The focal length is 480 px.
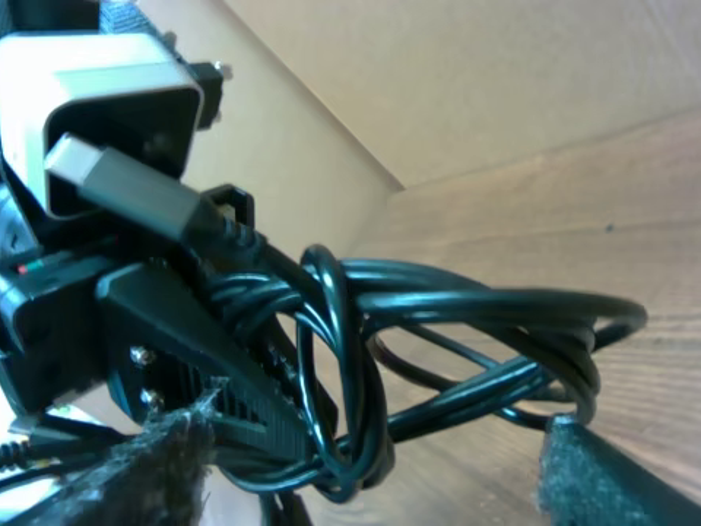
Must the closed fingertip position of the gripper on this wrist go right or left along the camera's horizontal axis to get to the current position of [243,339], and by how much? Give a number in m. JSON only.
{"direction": "left", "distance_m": 0.039}

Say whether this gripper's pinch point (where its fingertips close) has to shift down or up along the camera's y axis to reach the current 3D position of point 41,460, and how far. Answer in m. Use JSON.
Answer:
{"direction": "down", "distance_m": 0.028}

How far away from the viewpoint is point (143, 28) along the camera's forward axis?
0.452 ft

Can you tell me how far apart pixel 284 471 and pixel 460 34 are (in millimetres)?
628

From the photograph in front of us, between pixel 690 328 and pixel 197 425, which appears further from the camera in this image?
pixel 690 328

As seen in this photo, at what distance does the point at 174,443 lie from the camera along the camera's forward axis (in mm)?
79

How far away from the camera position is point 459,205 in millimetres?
812

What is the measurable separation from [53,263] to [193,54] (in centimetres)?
99.8

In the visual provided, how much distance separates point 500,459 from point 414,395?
0.167 metres

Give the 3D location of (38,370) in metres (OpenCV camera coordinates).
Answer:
(-0.096, 0.033, 0.152)

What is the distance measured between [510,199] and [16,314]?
2.136 ft

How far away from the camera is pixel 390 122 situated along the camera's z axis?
91.1cm

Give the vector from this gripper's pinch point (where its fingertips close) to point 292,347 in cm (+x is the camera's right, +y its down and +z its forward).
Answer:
(-2.4, -0.8, 5.8)

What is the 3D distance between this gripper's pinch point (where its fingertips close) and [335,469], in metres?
0.050

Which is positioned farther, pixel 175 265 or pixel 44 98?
pixel 175 265

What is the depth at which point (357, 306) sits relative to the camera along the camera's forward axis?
106 millimetres

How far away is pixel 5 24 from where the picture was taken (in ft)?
0.534

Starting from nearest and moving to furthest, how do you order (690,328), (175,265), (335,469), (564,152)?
(335,469) → (175,265) → (690,328) → (564,152)

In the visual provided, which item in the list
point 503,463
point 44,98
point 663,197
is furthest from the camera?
point 663,197

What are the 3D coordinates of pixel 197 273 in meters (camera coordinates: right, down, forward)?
(-0.049, 0.003, 0.157)

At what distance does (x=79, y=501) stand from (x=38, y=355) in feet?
0.341

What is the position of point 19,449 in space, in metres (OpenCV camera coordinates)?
(-0.101, 0.057, 0.152)

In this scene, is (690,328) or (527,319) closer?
(527,319)

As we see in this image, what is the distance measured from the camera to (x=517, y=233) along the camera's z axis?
2.015 feet

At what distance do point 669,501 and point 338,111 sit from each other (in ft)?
3.356

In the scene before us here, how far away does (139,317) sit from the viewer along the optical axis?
14.3 cm

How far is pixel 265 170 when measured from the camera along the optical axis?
1.059m
